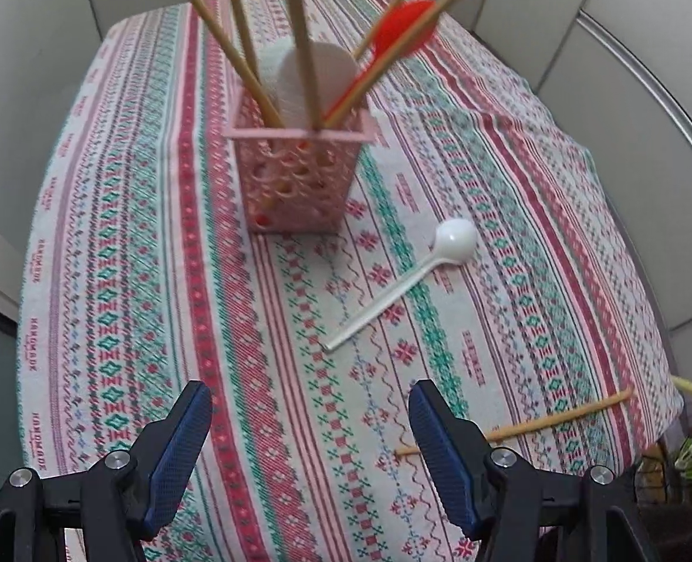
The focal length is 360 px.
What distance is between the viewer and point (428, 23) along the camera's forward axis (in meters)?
0.150

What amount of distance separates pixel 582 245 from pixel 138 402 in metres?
0.406

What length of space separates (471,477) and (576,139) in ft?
3.324

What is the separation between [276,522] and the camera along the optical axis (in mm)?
175

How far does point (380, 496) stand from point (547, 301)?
20.5 cm

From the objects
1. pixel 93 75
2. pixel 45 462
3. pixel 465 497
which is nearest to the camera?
pixel 465 497

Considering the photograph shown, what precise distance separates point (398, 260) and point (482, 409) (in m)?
0.124

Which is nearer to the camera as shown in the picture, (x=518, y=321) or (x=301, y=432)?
(x=301, y=432)

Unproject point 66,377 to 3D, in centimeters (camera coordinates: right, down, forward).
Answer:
(-18.8, 6.5, 18.4)

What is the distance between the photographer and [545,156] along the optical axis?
355mm

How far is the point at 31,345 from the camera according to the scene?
7.30 inches

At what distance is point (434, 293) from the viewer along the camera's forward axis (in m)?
0.258

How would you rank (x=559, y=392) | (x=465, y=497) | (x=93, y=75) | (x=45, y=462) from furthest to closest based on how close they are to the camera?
(x=93, y=75), (x=559, y=392), (x=45, y=462), (x=465, y=497)

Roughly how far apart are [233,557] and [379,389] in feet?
0.465

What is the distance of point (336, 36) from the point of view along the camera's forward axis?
0.408 metres

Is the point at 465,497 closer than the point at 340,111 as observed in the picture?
Yes

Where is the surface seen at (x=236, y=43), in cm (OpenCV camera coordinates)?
(-13.2, -30.7, 37.5)

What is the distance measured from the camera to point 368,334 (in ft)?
0.777

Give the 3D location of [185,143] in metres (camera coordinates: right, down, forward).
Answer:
(-0.138, -0.123, 0.279)

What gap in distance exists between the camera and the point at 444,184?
30.5 centimetres

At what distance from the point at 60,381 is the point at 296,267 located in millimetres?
188

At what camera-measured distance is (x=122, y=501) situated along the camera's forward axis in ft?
0.184

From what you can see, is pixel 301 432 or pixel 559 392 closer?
pixel 301 432
